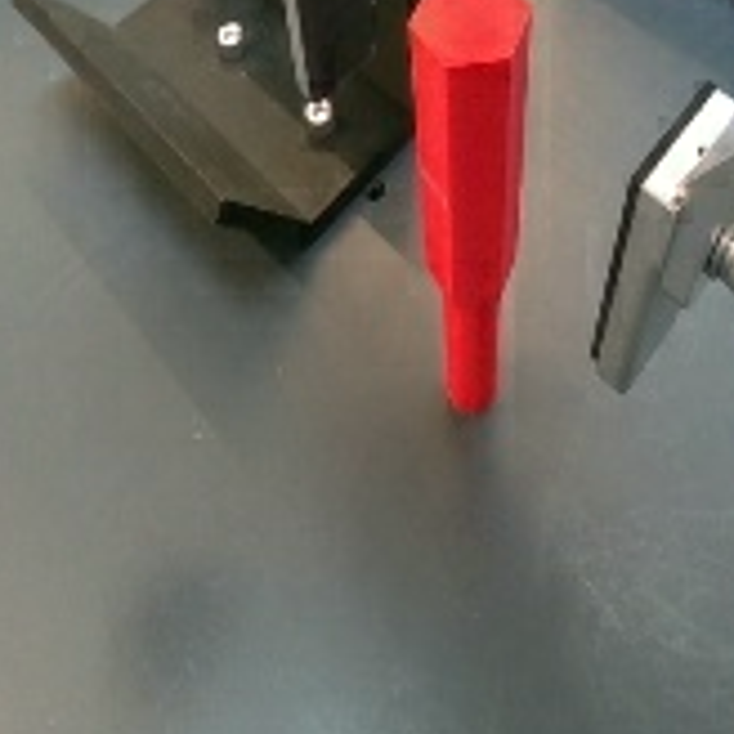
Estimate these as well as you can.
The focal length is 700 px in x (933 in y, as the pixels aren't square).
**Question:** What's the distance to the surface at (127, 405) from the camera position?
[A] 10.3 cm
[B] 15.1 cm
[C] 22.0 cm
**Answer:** C

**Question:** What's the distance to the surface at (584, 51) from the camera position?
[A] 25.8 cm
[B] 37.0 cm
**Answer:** A

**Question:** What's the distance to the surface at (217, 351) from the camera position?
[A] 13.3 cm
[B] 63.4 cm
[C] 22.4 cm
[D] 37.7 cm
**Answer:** C

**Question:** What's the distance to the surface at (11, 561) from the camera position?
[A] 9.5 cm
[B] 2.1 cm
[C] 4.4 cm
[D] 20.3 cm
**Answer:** D

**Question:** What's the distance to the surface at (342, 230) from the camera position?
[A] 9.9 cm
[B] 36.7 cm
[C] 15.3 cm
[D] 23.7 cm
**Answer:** D

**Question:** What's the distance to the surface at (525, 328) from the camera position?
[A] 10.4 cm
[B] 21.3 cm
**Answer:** B

